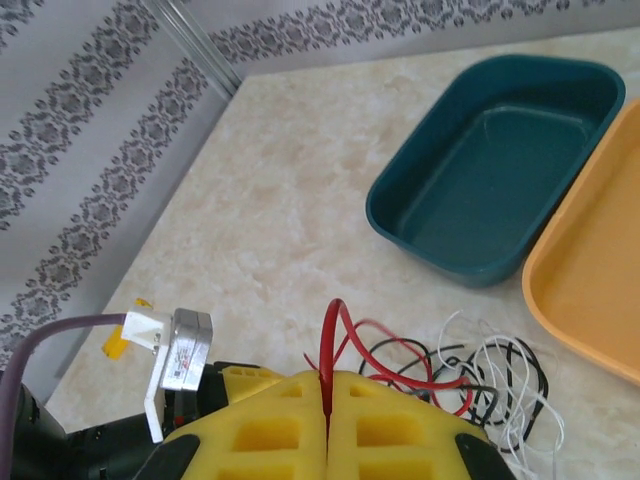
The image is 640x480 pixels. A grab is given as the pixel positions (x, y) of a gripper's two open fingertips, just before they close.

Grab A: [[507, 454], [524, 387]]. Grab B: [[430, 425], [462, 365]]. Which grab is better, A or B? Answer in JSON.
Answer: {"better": "B", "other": "misses"}

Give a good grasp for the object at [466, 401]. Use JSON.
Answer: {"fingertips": [[427, 366], [510, 438]]}

